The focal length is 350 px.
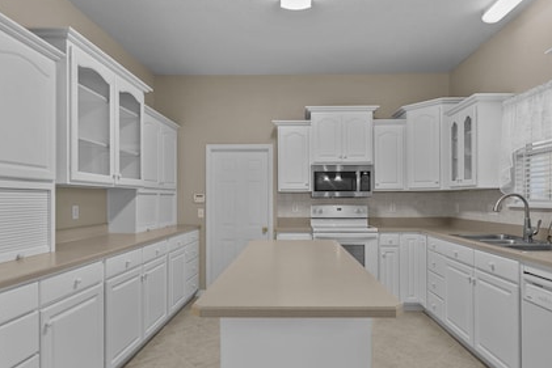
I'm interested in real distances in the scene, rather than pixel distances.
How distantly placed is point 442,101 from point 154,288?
369 cm

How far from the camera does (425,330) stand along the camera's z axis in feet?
11.2

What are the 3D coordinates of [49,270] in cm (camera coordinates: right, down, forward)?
(-115, 45, 185)

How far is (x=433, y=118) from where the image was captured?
13.6 feet

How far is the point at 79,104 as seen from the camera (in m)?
2.77

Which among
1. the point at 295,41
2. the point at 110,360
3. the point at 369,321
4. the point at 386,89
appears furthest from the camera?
the point at 386,89

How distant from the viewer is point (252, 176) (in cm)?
487

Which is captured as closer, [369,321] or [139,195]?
[369,321]

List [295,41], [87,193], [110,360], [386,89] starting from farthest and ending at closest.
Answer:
[386,89] → [295,41] → [87,193] → [110,360]

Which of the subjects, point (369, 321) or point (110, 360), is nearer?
point (369, 321)

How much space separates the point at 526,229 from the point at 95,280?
3.27 m

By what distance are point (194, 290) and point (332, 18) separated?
3522 mm

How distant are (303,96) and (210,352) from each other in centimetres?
337

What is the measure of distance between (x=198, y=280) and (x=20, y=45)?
11.1 feet

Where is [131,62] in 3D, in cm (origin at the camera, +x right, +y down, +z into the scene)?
(-169, -143, 433)

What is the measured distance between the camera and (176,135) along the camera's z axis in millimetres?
4858

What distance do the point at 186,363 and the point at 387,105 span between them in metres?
3.92

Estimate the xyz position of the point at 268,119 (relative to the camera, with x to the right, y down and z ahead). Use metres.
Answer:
(-0.10, -0.87, 4.89)

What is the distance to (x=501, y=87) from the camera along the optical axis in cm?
354

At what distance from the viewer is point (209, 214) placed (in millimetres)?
4868

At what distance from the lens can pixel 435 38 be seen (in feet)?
12.4

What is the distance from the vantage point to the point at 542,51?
9.71 ft

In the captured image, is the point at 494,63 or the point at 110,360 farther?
the point at 494,63
